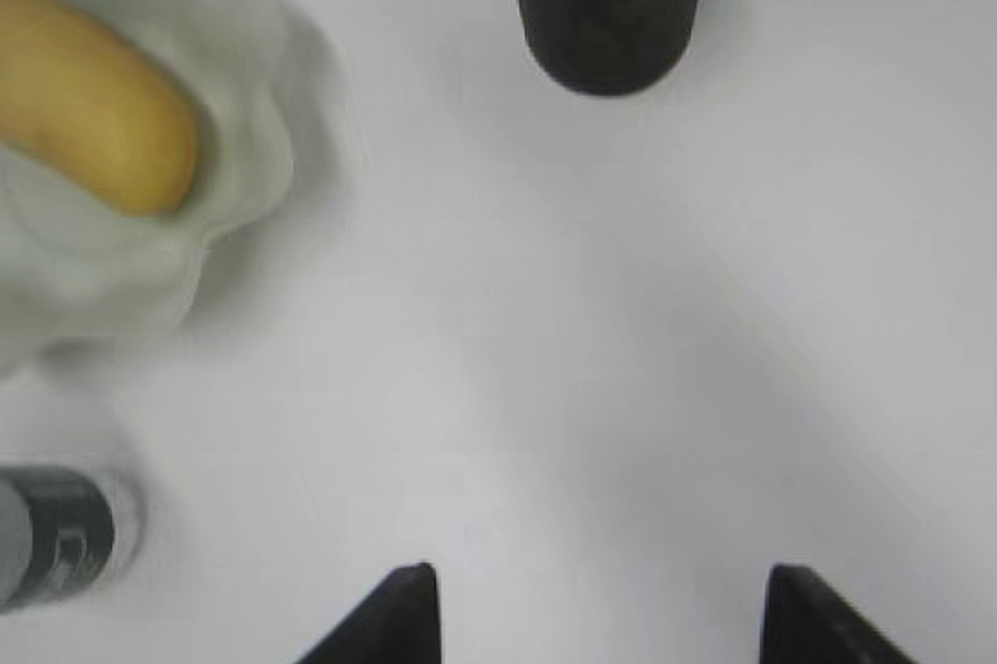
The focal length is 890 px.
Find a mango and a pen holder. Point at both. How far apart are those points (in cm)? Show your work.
Mango: at (98, 105), depth ≈ 35.8 cm
Pen holder: at (608, 35), depth ≈ 35.9 cm
Offset across the image ≈ 20.5 cm
Depth offset = 35.9 − 35.8 = 0.1 cm
Total distance = √(offset across the image² + depth offset²) = √(20.5² + 0.1²) = 20.5 cm
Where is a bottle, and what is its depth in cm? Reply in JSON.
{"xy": [53, 531], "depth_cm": 32.8}
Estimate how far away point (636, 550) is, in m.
0.380
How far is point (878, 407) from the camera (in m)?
0.381
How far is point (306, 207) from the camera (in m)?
0.401
